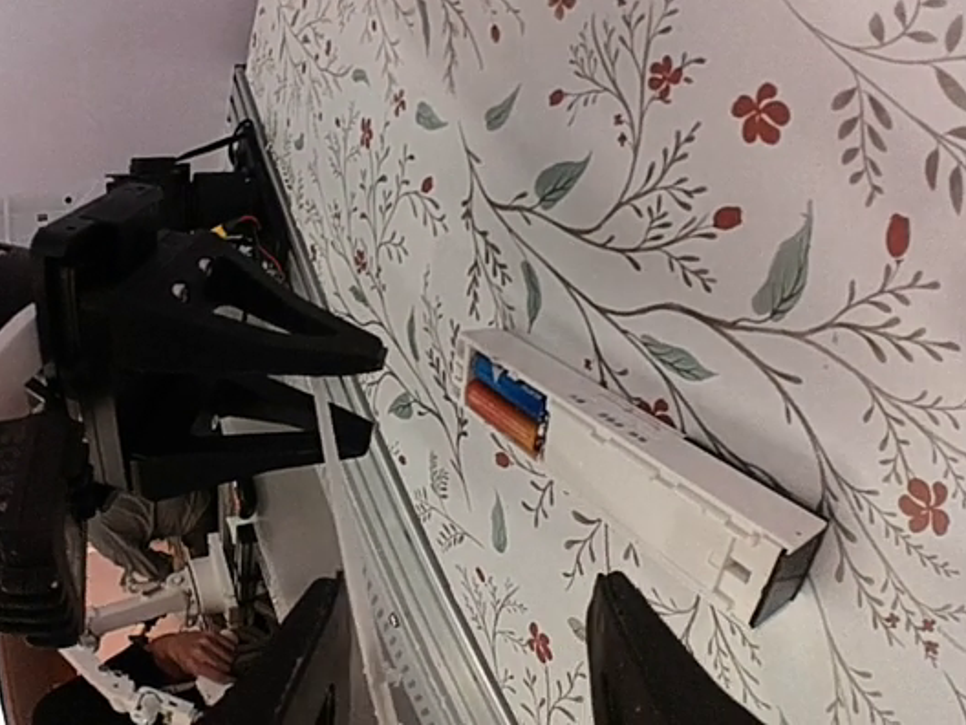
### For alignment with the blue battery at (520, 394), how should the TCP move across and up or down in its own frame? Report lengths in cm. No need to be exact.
2 cm to the right, then 3 cm down

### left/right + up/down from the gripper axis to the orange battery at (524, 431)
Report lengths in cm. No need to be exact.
2 cm to the right, then 4 cm down

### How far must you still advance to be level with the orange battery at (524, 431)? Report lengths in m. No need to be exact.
0.10 m

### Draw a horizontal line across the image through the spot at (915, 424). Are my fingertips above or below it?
below

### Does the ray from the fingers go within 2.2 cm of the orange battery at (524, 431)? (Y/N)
N

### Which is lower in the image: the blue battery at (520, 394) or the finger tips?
the finger tips

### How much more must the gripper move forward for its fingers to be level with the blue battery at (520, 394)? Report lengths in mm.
110 mm

